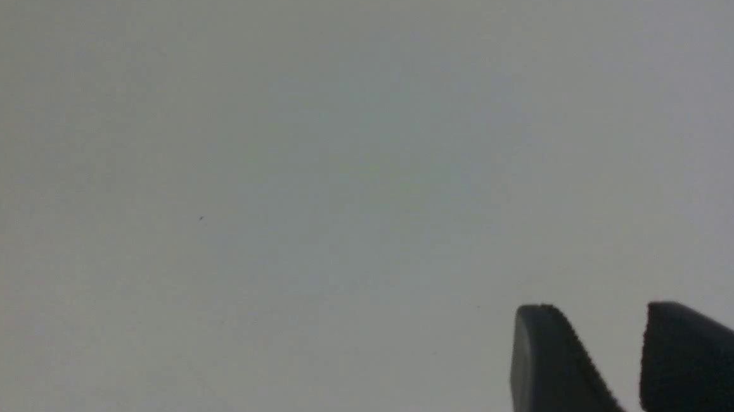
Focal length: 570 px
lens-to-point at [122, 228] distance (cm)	66.3
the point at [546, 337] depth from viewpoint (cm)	9.5
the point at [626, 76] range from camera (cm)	55.1
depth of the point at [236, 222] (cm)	64.0
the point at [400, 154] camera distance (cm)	59.7
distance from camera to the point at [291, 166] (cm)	61.6
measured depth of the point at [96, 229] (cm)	66.9
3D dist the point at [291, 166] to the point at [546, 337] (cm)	53.7
